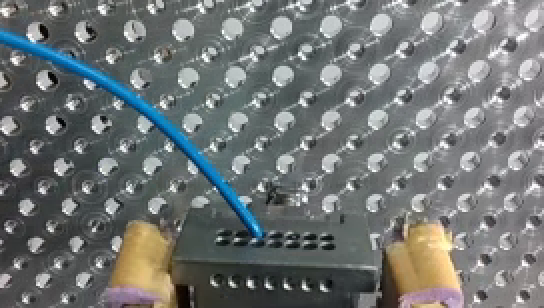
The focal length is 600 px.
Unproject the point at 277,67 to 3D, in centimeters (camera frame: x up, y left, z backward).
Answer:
(3.6, -0.2, -24.9)

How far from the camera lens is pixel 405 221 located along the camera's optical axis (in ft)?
0.896

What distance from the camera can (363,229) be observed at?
0.124m

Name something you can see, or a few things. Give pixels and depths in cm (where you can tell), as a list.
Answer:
- counter (503, 51): 24.2 cm
- dark connector (277, 245): 12.1 cm
- blue cable (67, 65)

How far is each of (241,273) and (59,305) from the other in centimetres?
21.4

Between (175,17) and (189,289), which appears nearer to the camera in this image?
(189,289)

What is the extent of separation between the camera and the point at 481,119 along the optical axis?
9.97 inches

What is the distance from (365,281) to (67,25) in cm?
18.3

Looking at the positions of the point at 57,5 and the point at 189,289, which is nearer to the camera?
the point at 189,289

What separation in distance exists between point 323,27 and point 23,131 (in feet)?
0.452

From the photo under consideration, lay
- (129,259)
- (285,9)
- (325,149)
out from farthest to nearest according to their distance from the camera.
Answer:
(325,149)
(285,9)
(129,259)

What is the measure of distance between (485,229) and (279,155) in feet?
0.328

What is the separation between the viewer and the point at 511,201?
267 mm

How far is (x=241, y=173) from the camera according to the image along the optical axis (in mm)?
269

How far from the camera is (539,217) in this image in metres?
0.269

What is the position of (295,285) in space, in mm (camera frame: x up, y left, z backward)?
(-26, -5, -119)

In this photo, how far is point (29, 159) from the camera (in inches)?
10.65

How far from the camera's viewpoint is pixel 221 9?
0.241 metres
